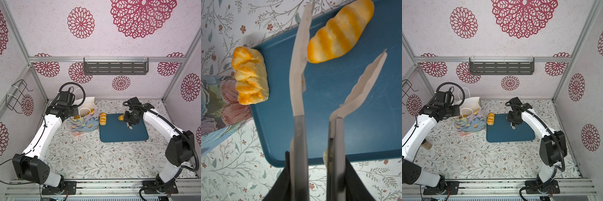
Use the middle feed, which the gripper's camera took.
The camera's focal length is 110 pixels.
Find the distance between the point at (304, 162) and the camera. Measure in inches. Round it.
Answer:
3 inches
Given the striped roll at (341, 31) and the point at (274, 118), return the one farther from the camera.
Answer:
The point at (274, 118)
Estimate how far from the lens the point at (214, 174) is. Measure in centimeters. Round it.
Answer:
41 centimeters
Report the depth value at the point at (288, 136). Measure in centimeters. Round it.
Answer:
28 centimeters
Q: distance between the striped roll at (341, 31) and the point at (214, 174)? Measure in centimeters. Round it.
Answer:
52 centimeters
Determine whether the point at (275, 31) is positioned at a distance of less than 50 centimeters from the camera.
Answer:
Yes
